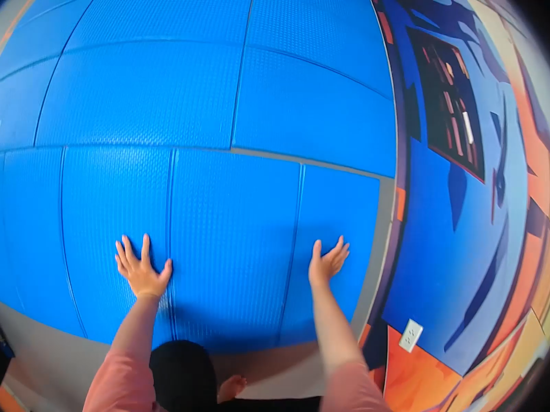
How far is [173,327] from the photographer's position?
1.629 ft

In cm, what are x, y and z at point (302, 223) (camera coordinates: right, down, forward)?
(7.6, 4.8, 59.3)

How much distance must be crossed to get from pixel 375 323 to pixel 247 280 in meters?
0.63

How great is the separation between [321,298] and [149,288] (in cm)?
43.3

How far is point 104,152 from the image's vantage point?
0.85 metres

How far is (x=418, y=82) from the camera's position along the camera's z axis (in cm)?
58.4

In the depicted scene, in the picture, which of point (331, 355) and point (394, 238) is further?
point (394, 238)

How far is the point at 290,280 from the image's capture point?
1.970ft

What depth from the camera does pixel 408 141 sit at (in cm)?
67.6

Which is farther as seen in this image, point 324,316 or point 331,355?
point 324,316

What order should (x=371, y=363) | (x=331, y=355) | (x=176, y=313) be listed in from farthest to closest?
(x=371, y=363) → (x=176, y=313) → (x=331, y=355)

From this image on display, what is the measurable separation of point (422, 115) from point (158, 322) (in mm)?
1117

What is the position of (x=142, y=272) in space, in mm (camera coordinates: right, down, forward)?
(-322, 166, 425)

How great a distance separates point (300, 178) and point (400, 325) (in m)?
0.68

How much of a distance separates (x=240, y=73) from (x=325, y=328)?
0.68 m

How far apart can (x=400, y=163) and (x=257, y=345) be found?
0.86 metres

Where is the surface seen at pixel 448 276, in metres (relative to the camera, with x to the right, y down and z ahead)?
(0.564, 0.220, 0.479)

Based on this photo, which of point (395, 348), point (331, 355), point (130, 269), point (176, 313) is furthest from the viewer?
point (395, 348)

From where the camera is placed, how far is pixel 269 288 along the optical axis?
584mm

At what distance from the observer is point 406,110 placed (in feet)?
2.17

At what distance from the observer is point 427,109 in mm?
570

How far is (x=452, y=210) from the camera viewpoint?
1.612 ft
